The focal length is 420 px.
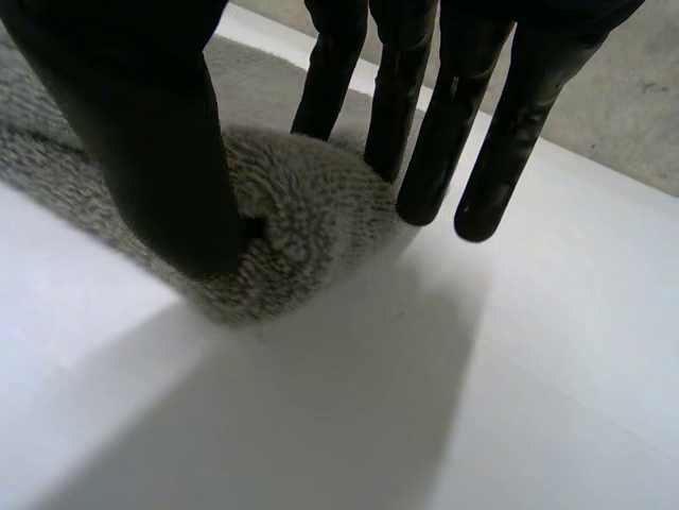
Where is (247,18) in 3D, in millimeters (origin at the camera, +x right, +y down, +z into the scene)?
(-143, -378, 673)

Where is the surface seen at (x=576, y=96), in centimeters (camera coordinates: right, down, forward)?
(33.1, -21.3, 56.9)

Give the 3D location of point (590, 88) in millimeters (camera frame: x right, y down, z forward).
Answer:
(344, -220, 559)

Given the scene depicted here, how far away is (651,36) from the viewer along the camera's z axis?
0.511 metres

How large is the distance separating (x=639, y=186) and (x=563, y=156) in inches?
4.09

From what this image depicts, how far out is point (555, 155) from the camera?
1.748ft

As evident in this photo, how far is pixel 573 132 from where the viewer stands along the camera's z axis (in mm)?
587

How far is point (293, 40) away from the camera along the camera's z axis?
63.8 cm

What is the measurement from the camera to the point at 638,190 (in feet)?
1.683

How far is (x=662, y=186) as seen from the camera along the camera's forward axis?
56.4 centimetres

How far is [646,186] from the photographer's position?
22.08 inches

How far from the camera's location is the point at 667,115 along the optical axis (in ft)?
1.749

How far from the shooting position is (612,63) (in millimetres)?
538
